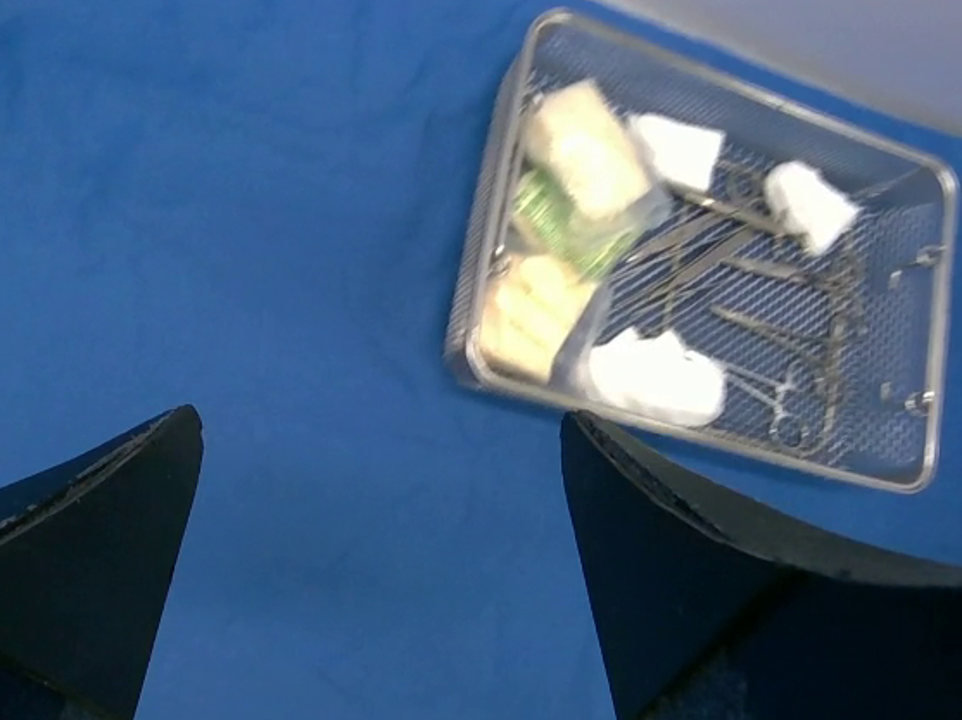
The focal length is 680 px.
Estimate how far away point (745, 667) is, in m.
0.07
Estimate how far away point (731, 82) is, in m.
0.47
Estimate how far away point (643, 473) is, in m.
0.10
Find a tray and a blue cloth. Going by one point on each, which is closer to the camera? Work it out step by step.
Tray: at (876, 418), depth: about 50.9 cm
Blue cloth: at (151, 142), depth: about 42.8 cm
Depths: 42.8 < 50.9
Answer: blue cloth
